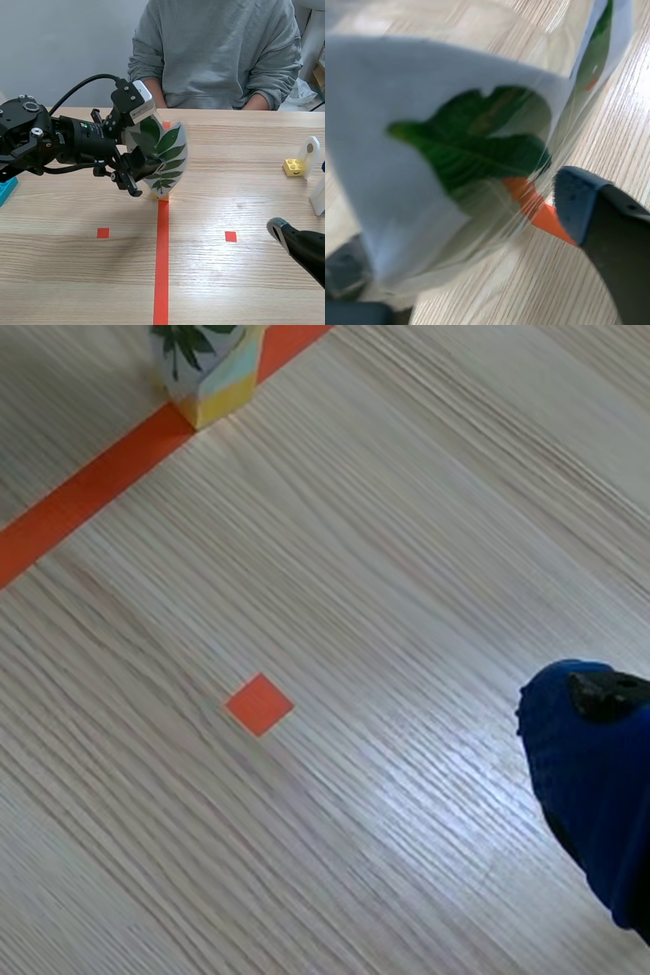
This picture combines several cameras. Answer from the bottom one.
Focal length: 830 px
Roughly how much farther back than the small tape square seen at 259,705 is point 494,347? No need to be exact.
~94 millimeters
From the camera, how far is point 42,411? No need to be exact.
~358 millimeters
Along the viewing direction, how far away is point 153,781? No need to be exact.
~307 millimeters
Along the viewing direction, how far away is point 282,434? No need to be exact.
~377 millimeters
